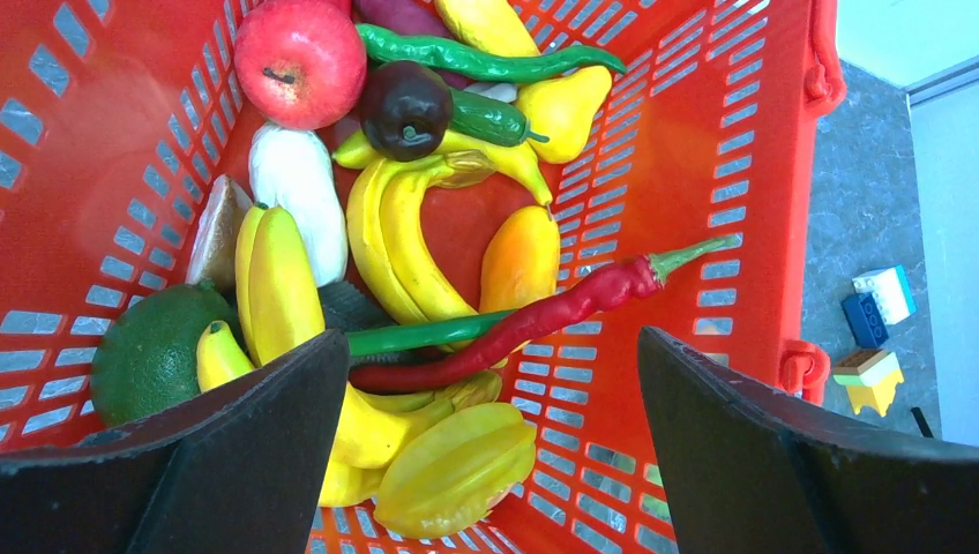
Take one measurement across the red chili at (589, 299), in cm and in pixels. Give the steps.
True size ≈ 23.7 cm
Edges: (366, 391), (733, 240)
Apparent size = sqrt((733 - 366)^2 + (391 - 240)^2) = 397 px
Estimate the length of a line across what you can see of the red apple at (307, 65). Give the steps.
True size ≈ 7.3 cm
Edges: (234, 65), (365, 65)
Apparent size = 365 - 234 = 131 px
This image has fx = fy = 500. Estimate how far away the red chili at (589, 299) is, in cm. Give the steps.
Distance from the camera = focal length * true size / apparent size = 500 * 23.7 / 397 = 29.8 cm
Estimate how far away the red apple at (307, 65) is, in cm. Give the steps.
Distance from the camera = focal length * true size / apparent size = 500 * 7.3 / 131 = 27.9 cm
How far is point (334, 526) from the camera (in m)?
0.258
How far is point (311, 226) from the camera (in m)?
0.320
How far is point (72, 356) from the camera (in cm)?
22.1
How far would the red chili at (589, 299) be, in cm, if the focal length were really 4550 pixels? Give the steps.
Distance from the camera = focal length * true size / apparent size = 4550 * 23.7 / 397 = 271.6 cm
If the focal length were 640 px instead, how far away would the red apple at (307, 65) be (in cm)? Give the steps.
Distance from the camera = focal length * true size / apparent size = 640 * 7.3 / 131 = 35.7 cm
